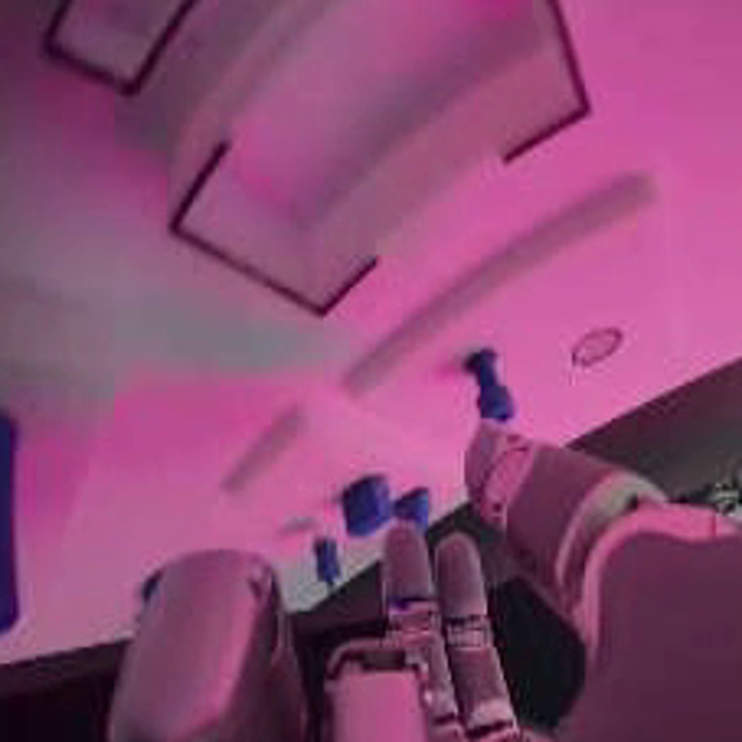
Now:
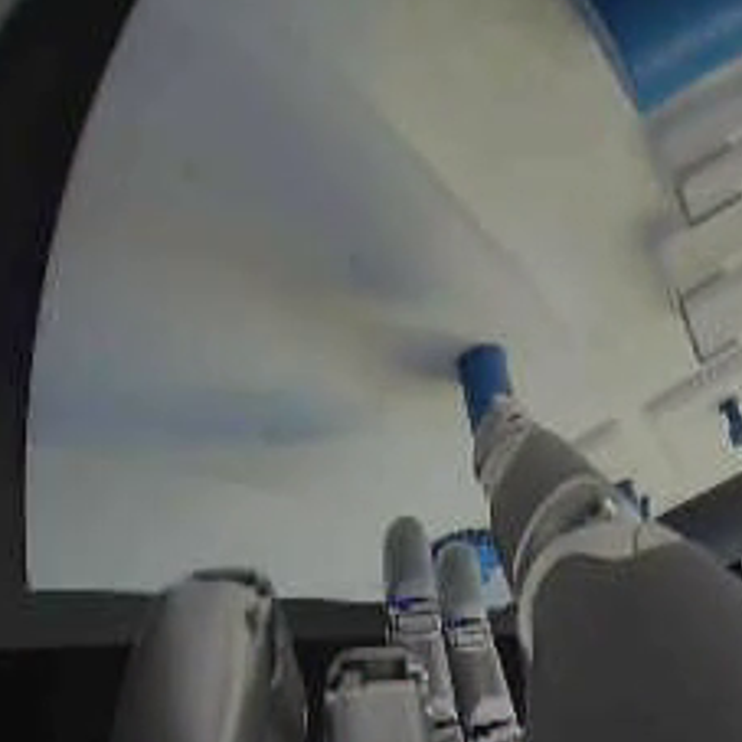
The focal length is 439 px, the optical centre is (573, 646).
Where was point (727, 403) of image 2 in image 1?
[477, 366]
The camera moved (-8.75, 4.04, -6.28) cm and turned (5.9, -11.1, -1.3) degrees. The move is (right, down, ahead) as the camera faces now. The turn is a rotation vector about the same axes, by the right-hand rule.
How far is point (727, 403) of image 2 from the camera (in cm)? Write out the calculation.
Same point in image 1: (477, 366)
Lens distortion: too large to triangulate
Depth ~ 21.8 cm
